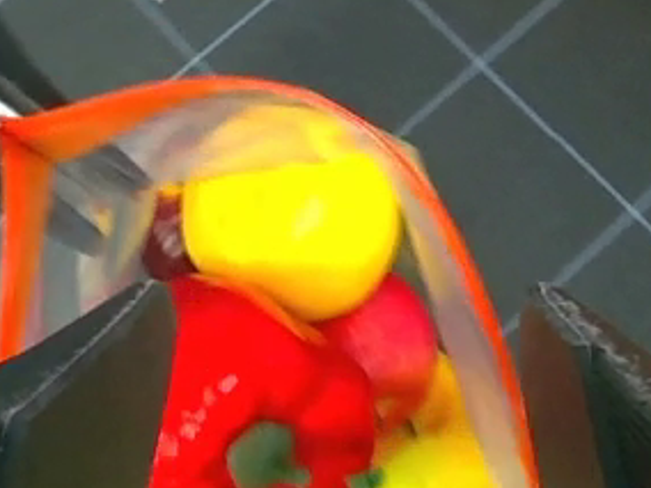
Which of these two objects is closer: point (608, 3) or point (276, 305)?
point (276, 305)

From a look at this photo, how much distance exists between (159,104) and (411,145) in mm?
285

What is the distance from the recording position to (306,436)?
258 millimetres

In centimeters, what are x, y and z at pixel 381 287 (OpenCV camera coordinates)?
(2.0, 1.5, 31.2)

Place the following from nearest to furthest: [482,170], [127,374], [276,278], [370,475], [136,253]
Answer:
[127,374], [136,253], [370,475], [276,278], [482,170]

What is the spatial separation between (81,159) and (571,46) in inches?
12.93

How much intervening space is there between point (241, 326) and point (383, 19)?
0.867 ft

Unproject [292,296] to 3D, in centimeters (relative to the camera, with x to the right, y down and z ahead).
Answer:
(-1.1, 1.7, 29.3)

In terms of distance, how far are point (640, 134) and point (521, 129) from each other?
0.060 meters

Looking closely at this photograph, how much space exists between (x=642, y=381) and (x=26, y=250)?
13.0 cm

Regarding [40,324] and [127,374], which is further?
[40,324]

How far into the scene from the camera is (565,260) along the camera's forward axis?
17.25 inches

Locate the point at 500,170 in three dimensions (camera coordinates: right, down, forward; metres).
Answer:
(0.089, -0.037, 0.449)

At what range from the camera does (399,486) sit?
0.865 ft

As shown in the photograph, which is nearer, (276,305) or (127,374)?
(127,374)

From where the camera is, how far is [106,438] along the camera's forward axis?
0.122 meters

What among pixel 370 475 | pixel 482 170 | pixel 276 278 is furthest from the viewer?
pixel 482 170

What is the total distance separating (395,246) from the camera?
30.7cm

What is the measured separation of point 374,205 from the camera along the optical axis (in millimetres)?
293

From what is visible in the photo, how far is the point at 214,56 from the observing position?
47.7 centimetres

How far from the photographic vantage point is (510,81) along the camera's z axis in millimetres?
458

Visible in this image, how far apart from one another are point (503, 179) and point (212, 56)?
0.167 metres

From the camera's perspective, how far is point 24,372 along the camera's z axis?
3.98 inches
